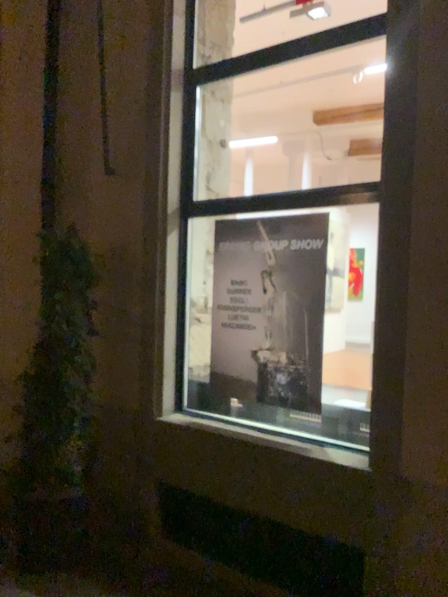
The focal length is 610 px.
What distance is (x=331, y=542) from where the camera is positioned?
3.25m

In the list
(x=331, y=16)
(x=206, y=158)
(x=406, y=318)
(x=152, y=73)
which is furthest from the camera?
(x=206, y=158)

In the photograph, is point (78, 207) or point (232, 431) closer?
point (232, 431)

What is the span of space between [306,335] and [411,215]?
956 mm

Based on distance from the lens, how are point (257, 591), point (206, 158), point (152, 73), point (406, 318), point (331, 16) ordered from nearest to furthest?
point (406, 318), point (257, 591), point (331, 16), point (152, 73), point (206, 158)

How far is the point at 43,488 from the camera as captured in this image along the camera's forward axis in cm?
380

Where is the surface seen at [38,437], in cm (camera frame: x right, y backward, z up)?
(-119, -387, -89)

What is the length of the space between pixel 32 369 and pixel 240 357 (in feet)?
4.48

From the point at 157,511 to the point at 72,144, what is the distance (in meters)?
2.73

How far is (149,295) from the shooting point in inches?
159

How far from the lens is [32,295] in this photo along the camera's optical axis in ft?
15.7

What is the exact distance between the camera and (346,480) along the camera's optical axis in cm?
305

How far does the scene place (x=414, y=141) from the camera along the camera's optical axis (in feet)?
9.28

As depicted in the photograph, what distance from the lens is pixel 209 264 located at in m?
4.36

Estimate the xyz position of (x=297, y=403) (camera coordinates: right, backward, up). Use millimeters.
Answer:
(423, -3525, -604)

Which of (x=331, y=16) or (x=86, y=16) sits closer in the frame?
(x=331, y=16)

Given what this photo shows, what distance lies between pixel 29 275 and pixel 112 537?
83.3 inches

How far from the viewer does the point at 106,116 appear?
429 cm

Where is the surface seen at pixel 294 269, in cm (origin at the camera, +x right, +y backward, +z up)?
(40, -350, 16)

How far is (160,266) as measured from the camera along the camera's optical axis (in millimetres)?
3971

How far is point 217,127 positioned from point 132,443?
2.31m

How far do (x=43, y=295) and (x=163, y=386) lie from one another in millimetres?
1001

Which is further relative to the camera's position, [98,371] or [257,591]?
[98,371]
